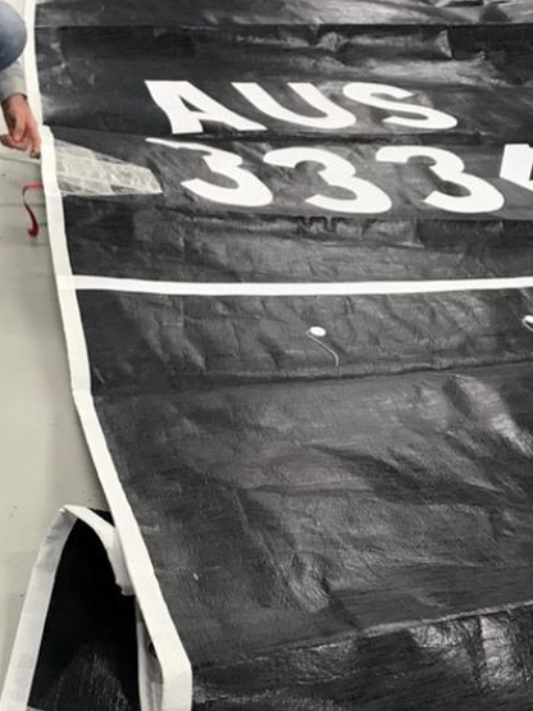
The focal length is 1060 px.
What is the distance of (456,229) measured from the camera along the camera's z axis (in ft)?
6.97

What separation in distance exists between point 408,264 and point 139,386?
0.65 meters

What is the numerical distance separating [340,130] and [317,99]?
0.50 ft

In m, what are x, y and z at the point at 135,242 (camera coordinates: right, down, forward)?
(-0.24, -0.21, 1.92)

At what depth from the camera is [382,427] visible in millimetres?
1606

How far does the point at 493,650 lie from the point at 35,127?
1.41 metres

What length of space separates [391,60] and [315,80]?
0.88 feet

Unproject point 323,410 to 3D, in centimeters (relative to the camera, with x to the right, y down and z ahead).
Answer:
(9, 8, 162)

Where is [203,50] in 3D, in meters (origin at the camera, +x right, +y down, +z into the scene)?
(-0.16, -0.75, 2.62)

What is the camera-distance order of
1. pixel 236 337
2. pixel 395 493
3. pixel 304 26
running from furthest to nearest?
pixel 304 26
pixel 236 337
pixel 395 493

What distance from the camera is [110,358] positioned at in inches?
65.3

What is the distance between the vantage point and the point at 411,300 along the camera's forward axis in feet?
6.31

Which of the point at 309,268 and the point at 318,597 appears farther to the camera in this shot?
the point at 309,268

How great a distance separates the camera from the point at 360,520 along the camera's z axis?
4.63 feet

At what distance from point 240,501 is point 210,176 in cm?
94

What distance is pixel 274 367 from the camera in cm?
170

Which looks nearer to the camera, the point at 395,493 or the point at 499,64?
the point at 395,493

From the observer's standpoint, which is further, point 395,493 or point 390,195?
point 390,195

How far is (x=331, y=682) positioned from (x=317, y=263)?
997 millimetres

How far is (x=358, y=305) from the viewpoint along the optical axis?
6.18 ft

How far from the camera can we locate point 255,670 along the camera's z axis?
1.11 meters

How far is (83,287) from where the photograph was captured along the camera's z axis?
1792mm

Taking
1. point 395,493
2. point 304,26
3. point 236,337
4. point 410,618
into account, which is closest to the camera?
point 410,618
